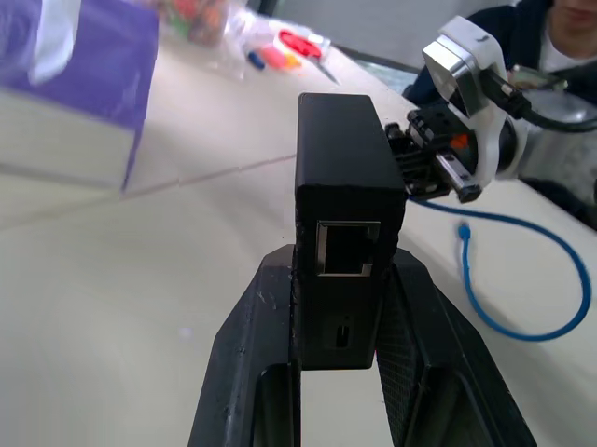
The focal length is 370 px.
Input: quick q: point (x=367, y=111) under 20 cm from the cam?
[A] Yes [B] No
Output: [A]
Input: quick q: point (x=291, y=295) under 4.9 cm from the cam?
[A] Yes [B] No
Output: [B]
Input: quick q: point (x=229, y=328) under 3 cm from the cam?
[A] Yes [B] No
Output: [B]
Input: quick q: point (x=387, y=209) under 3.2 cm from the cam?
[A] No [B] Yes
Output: [A]
